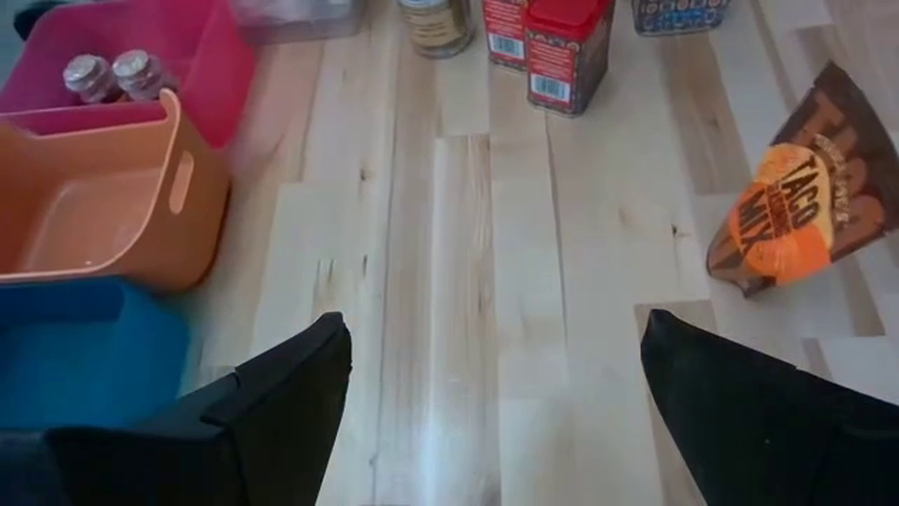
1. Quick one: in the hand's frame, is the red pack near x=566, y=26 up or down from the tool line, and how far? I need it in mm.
Up by 95 mm.
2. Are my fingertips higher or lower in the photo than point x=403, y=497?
Higher.
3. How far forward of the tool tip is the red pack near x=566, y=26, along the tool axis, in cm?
22.1 cm.
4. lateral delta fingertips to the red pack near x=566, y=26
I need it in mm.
Right by 61 mm.
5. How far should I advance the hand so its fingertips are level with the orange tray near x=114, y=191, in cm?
29.9 cm.
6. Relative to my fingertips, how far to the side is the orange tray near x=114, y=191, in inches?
Left by 12.3 in.
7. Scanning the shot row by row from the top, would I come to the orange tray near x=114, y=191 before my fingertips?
Yes.
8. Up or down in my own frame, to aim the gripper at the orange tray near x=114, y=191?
Down.
